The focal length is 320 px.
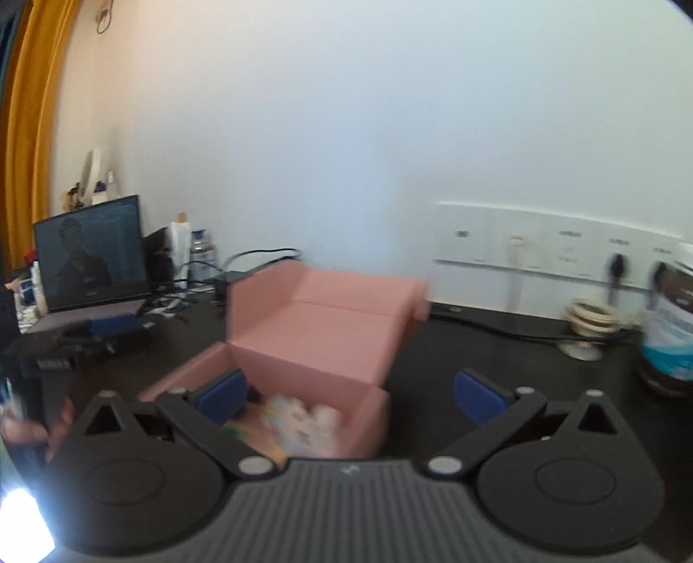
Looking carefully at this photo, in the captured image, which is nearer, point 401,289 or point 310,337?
point 310,337

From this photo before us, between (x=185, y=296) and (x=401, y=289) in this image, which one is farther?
(x=185, y=296)

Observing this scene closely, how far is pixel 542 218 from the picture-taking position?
39.7cm

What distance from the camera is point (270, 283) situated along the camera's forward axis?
35.4cm

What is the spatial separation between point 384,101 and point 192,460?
0.538 metres

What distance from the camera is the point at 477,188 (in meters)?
0.436

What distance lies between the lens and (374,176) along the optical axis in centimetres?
51.0

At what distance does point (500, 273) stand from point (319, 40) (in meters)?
0.523

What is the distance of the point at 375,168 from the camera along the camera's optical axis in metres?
0.504

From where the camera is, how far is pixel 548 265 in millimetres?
412

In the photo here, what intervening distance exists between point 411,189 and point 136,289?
0.637 metres

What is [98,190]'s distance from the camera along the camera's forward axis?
828mm

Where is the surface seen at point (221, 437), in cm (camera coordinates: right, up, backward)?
(-2.9, -3.3, -6.5)

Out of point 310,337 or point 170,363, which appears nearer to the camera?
point 310,337

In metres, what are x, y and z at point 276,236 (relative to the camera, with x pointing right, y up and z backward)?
(-0.149, 0.121, -0.652)

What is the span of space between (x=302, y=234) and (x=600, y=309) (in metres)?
0.544

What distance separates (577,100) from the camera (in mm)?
307
